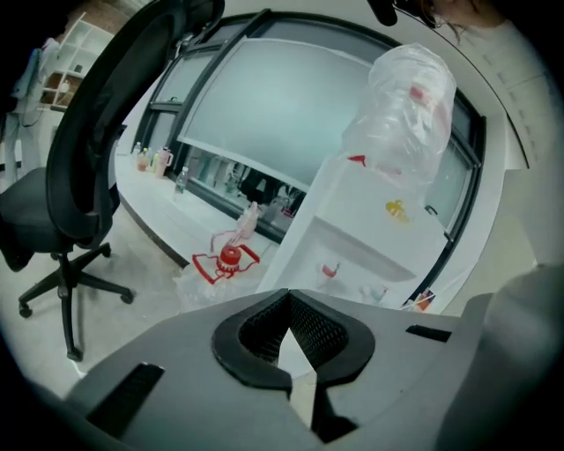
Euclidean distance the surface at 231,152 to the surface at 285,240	96.8 cm.
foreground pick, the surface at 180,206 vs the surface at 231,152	The surface at 180,206.
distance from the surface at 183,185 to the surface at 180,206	13.4 cm.
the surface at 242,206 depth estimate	104.8 cm.
